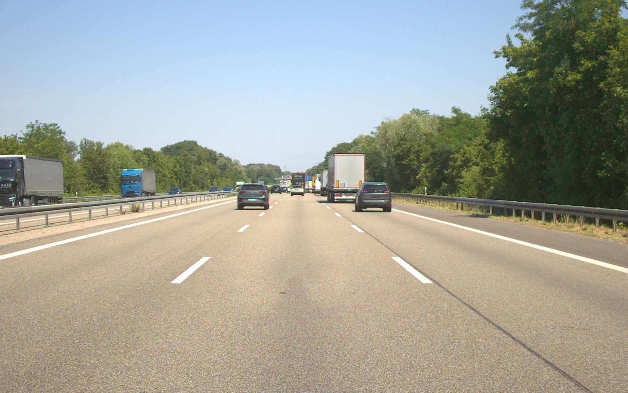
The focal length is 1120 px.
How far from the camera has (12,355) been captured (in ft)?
32.0

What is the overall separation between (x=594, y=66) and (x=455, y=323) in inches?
1456

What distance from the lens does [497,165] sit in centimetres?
7997

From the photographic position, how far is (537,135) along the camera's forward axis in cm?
5857

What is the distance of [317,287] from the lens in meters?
16.2

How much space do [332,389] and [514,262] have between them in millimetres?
13321

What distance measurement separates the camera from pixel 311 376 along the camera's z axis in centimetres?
880

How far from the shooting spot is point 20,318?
1231cm

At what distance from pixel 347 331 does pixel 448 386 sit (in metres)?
3.17

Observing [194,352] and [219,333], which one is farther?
[219,333]

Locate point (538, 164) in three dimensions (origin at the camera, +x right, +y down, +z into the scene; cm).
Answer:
(1215, -146, 5999)

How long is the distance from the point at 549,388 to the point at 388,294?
7.06 metres

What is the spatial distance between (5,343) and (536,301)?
277 inches

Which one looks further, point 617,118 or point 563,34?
point 563,34

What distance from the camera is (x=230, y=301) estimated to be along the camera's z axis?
46.8 feet

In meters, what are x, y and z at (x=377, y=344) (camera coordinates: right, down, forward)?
(0.62, 1.43, 10.61)

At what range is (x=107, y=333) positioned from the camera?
11240mm

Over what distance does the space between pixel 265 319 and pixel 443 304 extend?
270 cm

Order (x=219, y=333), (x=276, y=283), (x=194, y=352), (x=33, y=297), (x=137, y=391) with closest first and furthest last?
1. (x=137, y=391)
2. (x=194, y=352)
3. (x=219, y=333)
4. (x=33, y=297)
5. (x=276, y=283)

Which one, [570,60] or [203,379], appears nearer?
[203,379]

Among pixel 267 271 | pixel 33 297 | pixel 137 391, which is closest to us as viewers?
pixel 137 391

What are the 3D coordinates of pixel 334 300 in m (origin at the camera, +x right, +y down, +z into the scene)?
(0.30, 1.38, 14.51)

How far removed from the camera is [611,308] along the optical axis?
13808 millimetres
